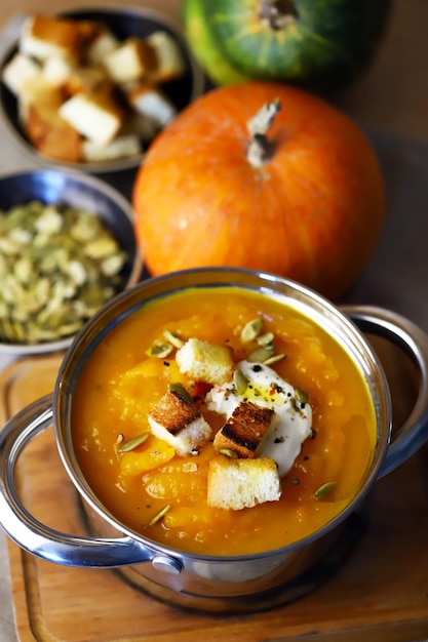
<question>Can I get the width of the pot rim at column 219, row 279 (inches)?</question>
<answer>~5.3 in</answer>
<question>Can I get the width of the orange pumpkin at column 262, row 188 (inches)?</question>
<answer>~5.1 in</answer>
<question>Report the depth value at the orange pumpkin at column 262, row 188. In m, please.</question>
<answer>~0.631 m</answer>
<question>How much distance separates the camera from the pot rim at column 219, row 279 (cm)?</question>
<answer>~59.1 cm</answer>
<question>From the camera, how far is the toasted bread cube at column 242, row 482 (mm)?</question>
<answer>~504 mm</answer>
